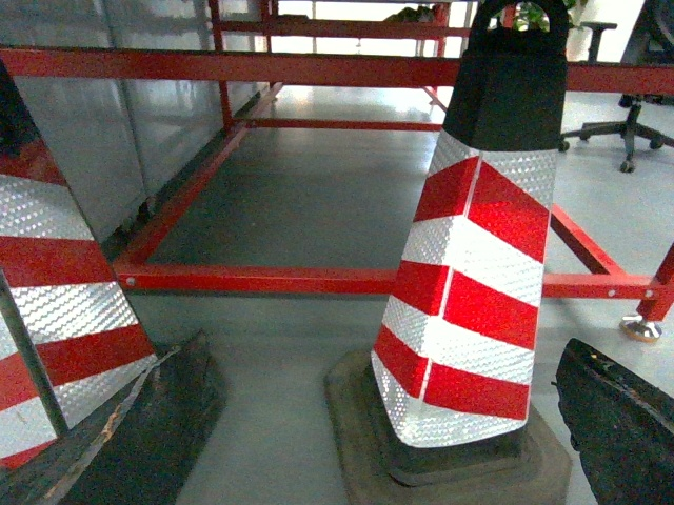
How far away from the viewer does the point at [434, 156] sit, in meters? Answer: around 0.535 meters
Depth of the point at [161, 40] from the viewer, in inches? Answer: around 54.3 inches
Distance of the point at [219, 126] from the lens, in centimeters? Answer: around 210.7 centimeters
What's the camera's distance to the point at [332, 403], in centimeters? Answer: around 77.4 centimeters
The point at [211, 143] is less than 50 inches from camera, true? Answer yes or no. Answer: no
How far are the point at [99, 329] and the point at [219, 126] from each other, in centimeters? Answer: around 174.7 centimeters
